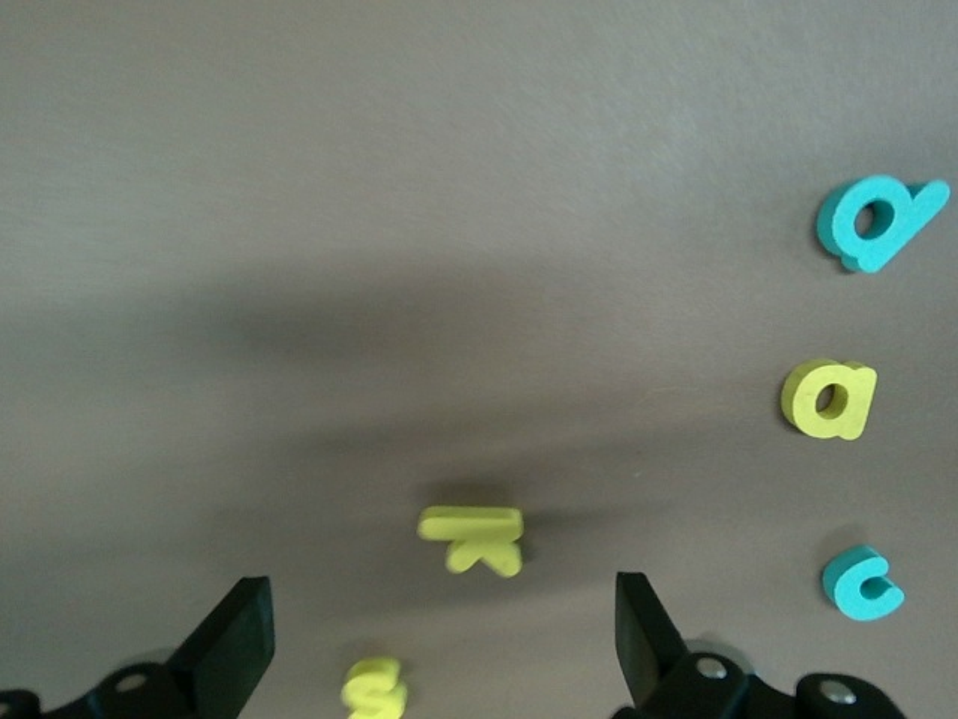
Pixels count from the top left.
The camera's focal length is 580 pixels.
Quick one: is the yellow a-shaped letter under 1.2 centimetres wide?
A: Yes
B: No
B
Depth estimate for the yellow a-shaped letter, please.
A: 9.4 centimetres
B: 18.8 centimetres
B
